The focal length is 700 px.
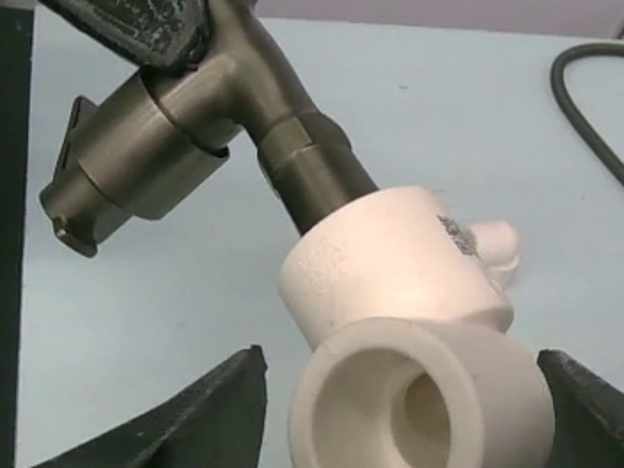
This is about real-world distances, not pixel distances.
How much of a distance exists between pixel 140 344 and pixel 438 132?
334 mm

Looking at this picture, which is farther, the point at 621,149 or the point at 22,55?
the point at 621,149

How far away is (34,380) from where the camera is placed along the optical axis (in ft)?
1.400

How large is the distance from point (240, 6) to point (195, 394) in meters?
0.119

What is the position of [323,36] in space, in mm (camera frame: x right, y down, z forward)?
(13, -194, 705)

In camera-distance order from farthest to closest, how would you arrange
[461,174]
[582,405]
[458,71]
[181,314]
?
1. [458,71]
2. [461,174]
3. [181,314]
4. [582,405]

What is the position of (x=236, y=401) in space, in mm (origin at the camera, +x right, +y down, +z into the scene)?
(-13, 30, 127)

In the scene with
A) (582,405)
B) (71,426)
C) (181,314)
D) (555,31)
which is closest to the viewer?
(582,405)

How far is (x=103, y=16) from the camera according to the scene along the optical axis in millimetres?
186

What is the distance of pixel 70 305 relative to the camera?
46.3cm

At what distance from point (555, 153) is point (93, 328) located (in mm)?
434

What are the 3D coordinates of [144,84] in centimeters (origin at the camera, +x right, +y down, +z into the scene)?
(-4.7, -4.2, 20.7)

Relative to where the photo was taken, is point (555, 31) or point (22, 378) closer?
point (22, 378)

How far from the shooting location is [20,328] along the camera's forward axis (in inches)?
17.72

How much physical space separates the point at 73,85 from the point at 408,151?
11.08 inches

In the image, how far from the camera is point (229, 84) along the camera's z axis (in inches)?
7.64

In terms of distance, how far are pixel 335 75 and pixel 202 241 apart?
0.787 ft

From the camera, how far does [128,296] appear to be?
1.553 ft

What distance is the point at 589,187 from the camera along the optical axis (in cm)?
61.7

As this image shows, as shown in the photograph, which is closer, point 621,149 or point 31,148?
point 31,148

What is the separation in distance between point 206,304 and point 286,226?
0.303 feet

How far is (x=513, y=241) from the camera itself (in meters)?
0.486

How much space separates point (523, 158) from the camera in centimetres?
63.0
